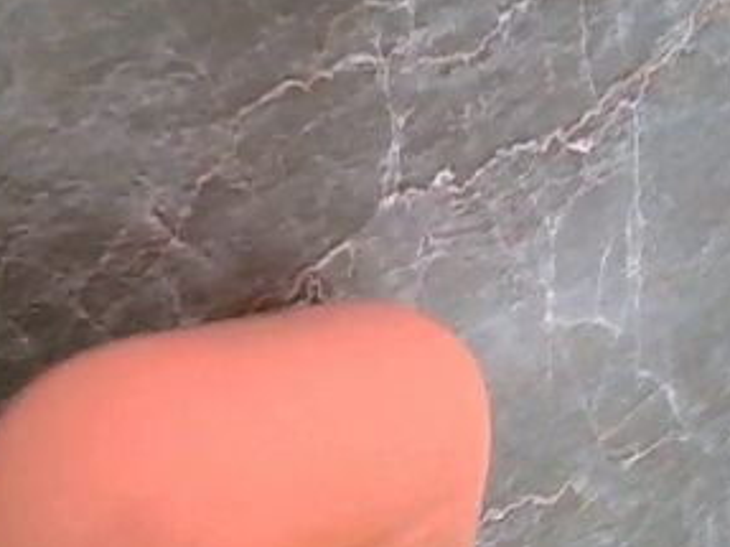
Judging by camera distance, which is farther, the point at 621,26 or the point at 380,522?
the point at 621,26

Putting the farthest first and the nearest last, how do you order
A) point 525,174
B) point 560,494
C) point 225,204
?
point 560,494
point 525,174
point 225,204

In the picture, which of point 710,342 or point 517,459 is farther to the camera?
point 710,342

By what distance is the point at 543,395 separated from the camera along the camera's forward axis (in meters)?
0.133

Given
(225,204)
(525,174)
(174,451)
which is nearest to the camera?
(174,451)

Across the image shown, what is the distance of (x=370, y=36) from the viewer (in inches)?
3.80

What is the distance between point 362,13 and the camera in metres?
0.095

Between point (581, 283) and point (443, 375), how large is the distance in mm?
48

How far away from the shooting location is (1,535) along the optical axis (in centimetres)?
6.1

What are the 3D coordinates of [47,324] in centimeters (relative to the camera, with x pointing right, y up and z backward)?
(-2.7, -0.4, -8.3)

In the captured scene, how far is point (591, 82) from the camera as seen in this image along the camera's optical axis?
0.120 m

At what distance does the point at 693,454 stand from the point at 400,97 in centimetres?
9.1

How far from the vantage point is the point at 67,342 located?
85 millimetres

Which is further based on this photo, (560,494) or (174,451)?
(560,494)

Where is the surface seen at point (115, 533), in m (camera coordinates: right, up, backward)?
(-0.016, -0.016, -0.062)

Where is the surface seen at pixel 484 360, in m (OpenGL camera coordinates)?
(0.014, -0.010, -0.123)

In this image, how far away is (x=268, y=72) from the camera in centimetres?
9.0

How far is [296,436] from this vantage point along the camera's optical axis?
7.2cm

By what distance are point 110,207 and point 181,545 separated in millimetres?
32

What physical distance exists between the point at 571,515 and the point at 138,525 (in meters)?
0.096

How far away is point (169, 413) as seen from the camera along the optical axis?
2.63 inches
